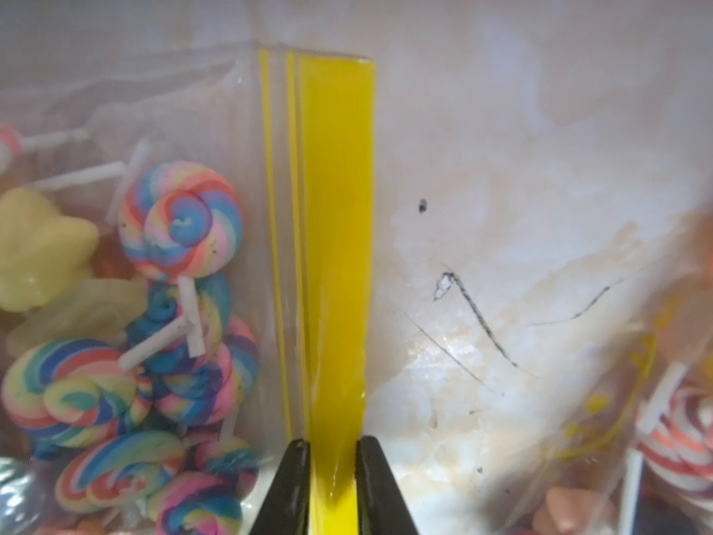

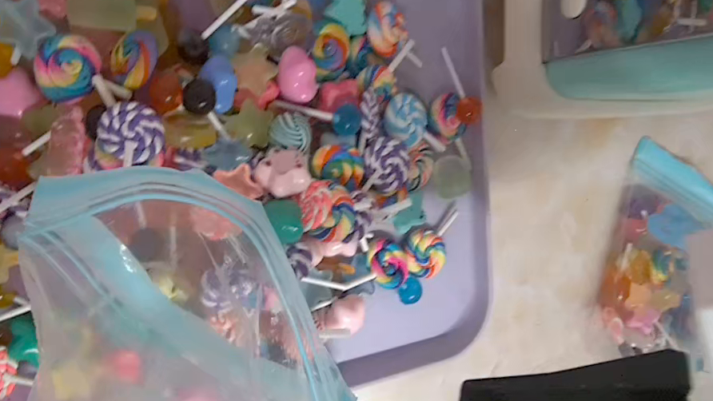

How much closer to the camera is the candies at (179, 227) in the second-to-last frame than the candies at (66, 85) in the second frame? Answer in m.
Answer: 0.140 metres.
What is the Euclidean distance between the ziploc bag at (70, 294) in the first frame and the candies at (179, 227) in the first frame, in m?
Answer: About 0.027 metres.
